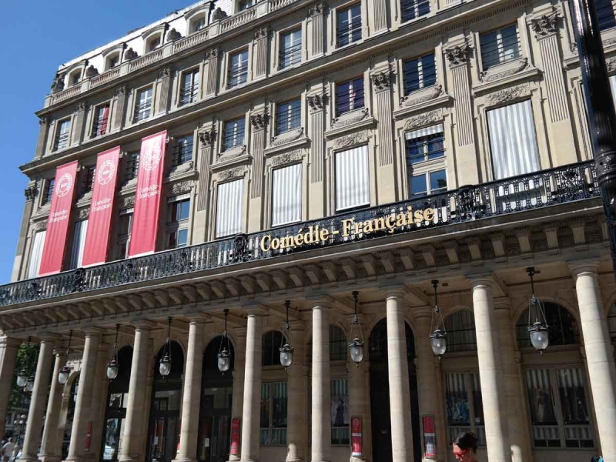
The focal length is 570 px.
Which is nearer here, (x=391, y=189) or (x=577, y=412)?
(x=577, y=412)

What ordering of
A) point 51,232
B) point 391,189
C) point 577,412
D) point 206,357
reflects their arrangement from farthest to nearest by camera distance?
1. point 51,232
2. point 206,357
3. point 391,189
4. point 577,412

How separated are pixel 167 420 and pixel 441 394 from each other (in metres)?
12.4

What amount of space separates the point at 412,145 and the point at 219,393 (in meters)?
12.9

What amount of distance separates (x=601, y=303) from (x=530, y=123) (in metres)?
6.79

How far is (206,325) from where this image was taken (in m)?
24.8

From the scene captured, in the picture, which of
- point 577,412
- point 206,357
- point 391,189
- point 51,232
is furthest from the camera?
point 51,232

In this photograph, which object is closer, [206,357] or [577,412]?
[577,412]

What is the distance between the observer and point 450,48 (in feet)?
69.2

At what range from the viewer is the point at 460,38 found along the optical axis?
831 inches

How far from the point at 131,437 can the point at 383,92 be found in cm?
1628

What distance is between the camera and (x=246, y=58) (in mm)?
27156

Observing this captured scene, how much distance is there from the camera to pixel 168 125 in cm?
2753

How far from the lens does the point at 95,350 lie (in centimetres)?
2419

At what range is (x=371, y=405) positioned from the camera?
20531 mm

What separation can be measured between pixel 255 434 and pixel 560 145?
13582mm

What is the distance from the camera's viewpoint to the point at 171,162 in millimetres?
27047

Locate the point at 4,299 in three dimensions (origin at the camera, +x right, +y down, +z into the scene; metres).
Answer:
(-14.44, 3.28, 26.98)

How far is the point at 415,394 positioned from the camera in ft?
66.0

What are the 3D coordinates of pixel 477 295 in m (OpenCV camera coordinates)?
(4.87, 1.85, 16.34)

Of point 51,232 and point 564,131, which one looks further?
point 51,232

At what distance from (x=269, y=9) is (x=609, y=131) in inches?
926

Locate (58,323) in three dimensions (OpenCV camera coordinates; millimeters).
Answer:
(-11084, 4116, 25172)
